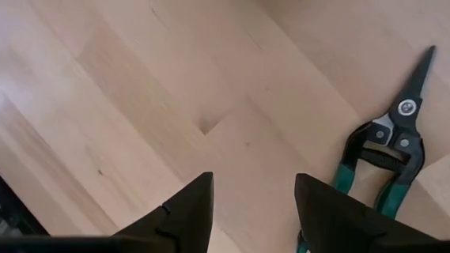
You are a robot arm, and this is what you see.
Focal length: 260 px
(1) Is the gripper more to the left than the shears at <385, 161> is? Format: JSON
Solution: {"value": true}
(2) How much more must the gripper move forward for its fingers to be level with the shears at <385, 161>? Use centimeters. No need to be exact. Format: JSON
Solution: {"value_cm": 5}
